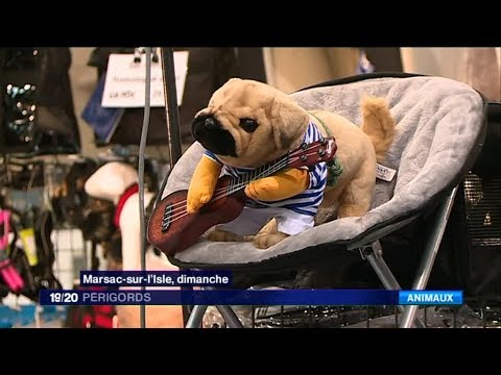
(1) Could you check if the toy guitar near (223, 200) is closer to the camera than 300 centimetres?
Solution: yes
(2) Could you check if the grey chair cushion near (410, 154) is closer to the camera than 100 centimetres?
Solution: no
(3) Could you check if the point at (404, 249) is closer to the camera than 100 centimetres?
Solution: no
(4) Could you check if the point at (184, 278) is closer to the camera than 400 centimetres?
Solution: yes
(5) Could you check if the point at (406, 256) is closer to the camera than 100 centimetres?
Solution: no
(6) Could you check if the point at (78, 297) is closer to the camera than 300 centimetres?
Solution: yes
